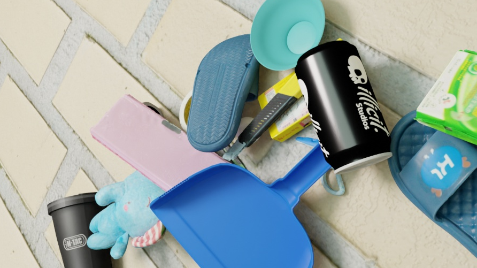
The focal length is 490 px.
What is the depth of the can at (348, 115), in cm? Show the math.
Opposite edges: (318, 45), (364, 166)
Actual size across the line of sight ≈ 15.5 cm
Apparent size = √((364 − 318)² + (166 − 45)²) = 129 px
Depth = focal length × actual size ÷ apparent size = 490 × 15.5 ÷ 129 = 58.9 cm
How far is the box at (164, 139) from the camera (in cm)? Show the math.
Opposite edges: (90, 130), (226, 162)
Actual size across the line of sight ≈ 21.6 cm
Apparent size = √((226 − 90)² + (162 − 130)²) = 140 px
Depth = focal length × actual size ÷ apparent size = 490 × 21.6 ÷ 140 = 75.6 cm
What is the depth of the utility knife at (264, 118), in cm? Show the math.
Opposite edges: (222, 157), (298, 82)
Actual size across the line of sight ≈ 14.8 cm
Apparent size = √((298 − 222)² + (157 − 82)²) = 107 px
Depth = focal length × actual size ÷ apparent size = 490 × 14.8 ÷ 107 = 67.8 cm
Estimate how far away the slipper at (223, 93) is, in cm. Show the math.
Opposite edges: (234, 36), (215, 151)
Actual size across the line of sight ≈ 17.4 cm
Apparent size = √((234 − 215)² + (151 − 36)²) = 117 px
Depth = focal length × actual size ÷ apparent size = 490 × 17.4 ÷ 117 = 72.9 cm
